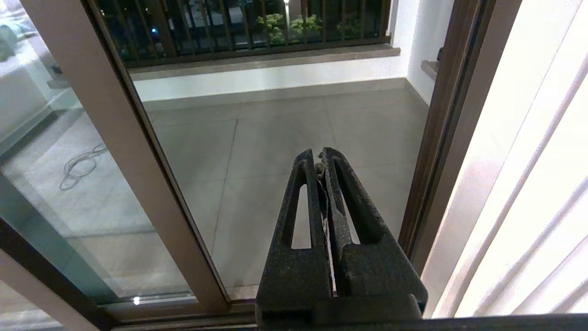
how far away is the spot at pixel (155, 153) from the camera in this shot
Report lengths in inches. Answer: 22.5 inches
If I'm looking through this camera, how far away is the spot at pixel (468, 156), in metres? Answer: 0.462 metres
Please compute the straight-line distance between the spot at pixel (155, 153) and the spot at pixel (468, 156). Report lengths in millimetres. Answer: 556 millimetres
